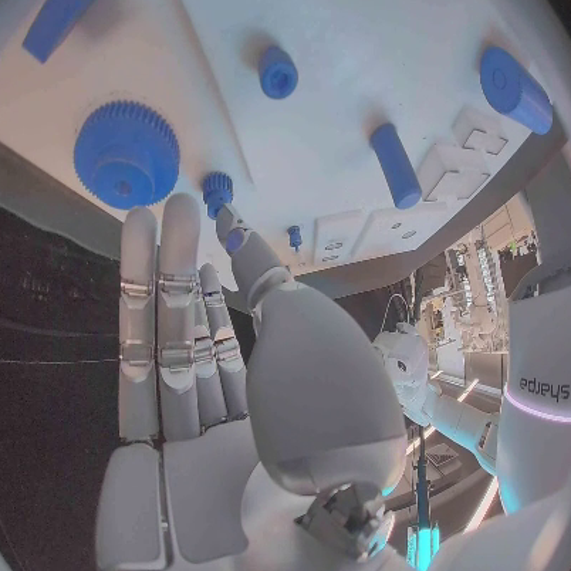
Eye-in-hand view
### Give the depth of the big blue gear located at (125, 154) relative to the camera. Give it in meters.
0.063 meters.

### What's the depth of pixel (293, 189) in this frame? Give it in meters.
0.145 meters.

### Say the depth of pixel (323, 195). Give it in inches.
6.4 inches.

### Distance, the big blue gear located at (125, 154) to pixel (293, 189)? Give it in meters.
0.115 meters.

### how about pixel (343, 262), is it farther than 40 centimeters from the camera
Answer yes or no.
No.

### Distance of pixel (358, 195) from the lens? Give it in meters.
0.168 meters.

